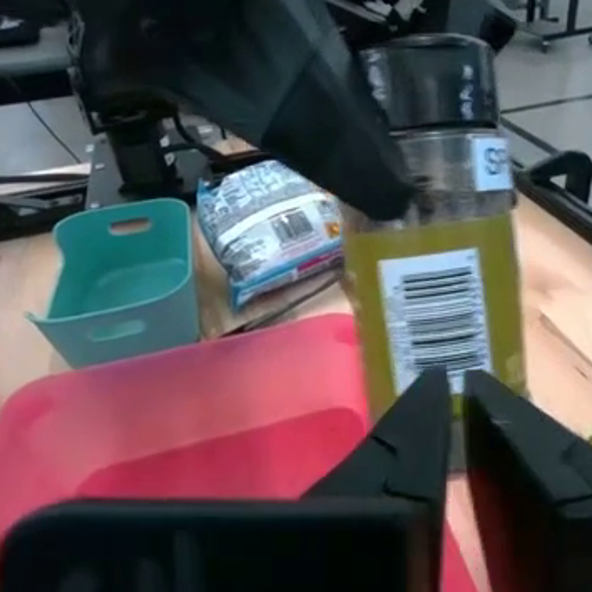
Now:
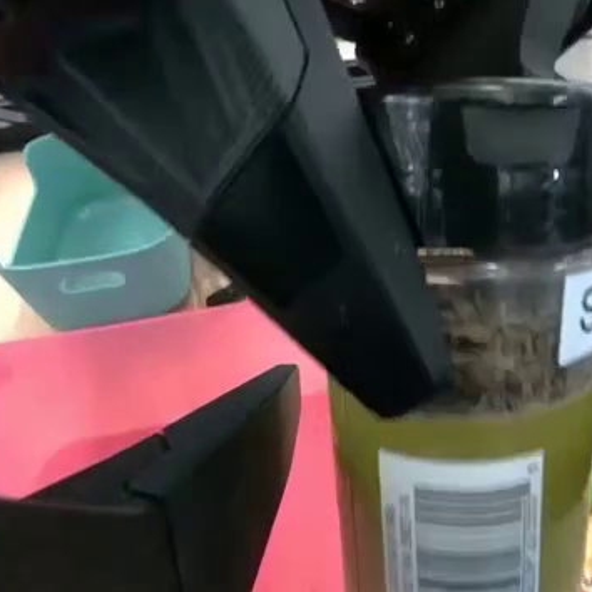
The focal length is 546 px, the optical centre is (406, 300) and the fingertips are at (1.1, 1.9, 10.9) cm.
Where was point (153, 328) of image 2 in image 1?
[176, 357]
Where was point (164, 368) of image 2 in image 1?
[184, 393]
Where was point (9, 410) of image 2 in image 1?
[50, 436]
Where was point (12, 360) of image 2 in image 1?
[54, 391]
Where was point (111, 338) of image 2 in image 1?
[138, 368]
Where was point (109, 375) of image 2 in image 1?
[136, 402]
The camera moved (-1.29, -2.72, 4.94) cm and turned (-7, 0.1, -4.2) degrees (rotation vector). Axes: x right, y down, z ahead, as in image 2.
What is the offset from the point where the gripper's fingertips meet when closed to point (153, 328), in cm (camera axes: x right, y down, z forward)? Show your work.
Match in image 1: (176, 357)
Lens distortion: small
Without the rotation = (176, 357) rotated by (7, -0.1, 4.2) degrees = (175, 273)
Parallax in y = 273 − 328 = -55 px
Pixels from centre = 273 − 300 = -27 px
Depth = (focal length × move down − pixels from centre × move ahead) ÷ parallax = (546 × (-2.72) − (-27) × 4.94) ÷ (-55) = (-1485.12 − (-133.38)) ÷ (-55) = -1351.74 ÷ (-55) = 24.6 cm
Right of the camera = (x − centre x) × depth ÷ focal length = (153 − 406) × 24.6 ÷ 546 = -11.4 cm
Down from the camera = (y − centre y) × depth ÷ focal length = (328 − 300) × 24.6 ÷ 546 = 1.3 cm
Offset = (right, down, depth) − fingertips = (-11.4, 1.3, 24.6) − (1.1, 1.9, 10.9) = (-12.5, -0.6, 13.7) cm
Between the fingers? no
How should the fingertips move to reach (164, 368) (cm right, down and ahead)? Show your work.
Match in image 1: (184, 393)
Lens distortion: small
Without the rotation = (184, 393) rotated by (7, -0.1, 4.2) degrees = (182, 309)
Parallax in y = 309 − 368 = -59 px
Pixels from centre = 309 − 300 = 9 px
Depth = (focal length × move down − pixels from centre × move ahead) ÷ parallax = (546 × (-2.72) − 9 × 4.94) ÷ (-59) = (-1485.12 − 44.46) ÷ (-59) = -1529.58 ÷ (-59) = 25.9 cm
Right of the camera = (x − centre x) × depth ÷ focal length = (164 − 406) × 25.9 ÷ 546 = -11.5 cm
Down from the camera = (y − centre y) × depth ÷ focal length = (368 − 300) × 25.9 ÷ 546 = 3.2 cm
Offset = (right, down, depth) − fingertips = (-11.5, 3.2, 25.9) − (1.1, 1.9, 10.9) = (-12.6, 1.3, 15.0) cm
Between the fingers? no
